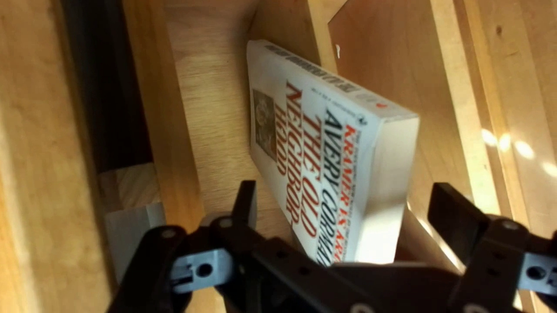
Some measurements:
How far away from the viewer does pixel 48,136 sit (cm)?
Approximately 8.7 centimeters.
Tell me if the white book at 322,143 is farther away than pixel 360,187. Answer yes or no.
yes
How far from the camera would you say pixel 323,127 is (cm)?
Roughly 15.1 centimeters from the viewpoint.
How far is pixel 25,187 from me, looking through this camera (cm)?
Somewhere near 8.4 centimeters.
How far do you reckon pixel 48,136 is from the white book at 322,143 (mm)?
It comes to 108 millimeters.
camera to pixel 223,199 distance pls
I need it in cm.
Somewhere near 29.5 centimeters.
